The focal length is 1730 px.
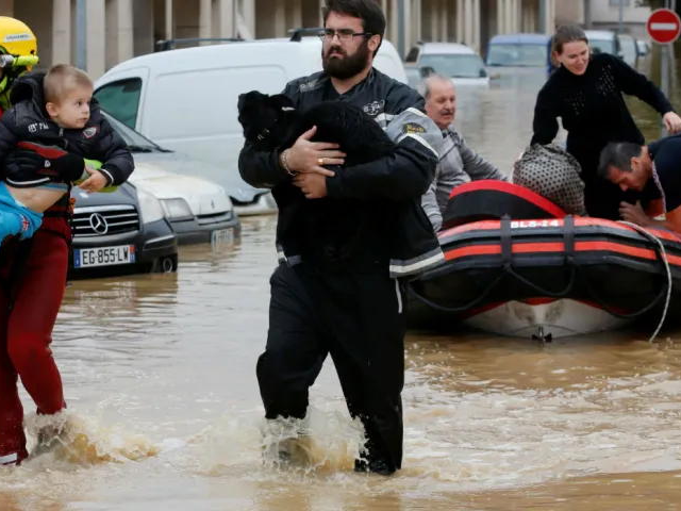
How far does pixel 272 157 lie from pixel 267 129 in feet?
0.37

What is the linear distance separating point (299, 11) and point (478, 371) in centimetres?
4278

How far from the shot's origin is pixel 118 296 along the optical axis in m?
12.3

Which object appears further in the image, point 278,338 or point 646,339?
point 646,339

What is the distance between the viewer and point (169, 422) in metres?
7.98

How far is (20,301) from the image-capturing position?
253 inches

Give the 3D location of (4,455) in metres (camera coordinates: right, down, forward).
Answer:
(-1.28, 0.76, 6.60)

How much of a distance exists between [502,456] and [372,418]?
1005mm

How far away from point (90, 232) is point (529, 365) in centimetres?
445

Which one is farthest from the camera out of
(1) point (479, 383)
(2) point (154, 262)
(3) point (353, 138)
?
(2) point (154, 262)

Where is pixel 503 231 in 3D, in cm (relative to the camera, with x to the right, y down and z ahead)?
(95, -14, 1007)

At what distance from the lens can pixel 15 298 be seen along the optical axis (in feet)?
21.2

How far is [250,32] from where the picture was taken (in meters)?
45.3

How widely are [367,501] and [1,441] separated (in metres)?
1.45

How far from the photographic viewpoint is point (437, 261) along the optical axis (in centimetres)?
621

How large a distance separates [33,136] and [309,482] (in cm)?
164

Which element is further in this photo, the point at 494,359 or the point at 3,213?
the point at 494,359

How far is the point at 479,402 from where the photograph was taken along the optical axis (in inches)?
332

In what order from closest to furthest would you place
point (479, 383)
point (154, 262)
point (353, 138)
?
1. point (353, 138)
2. point (479, 383)
3. point (154, 262)

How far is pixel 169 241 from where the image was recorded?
13.2 metres

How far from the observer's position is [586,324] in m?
10.5

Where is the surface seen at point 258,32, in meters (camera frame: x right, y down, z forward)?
(-2.36, -6.38, 49.50)

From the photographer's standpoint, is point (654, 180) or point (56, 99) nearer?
point (56, 99)
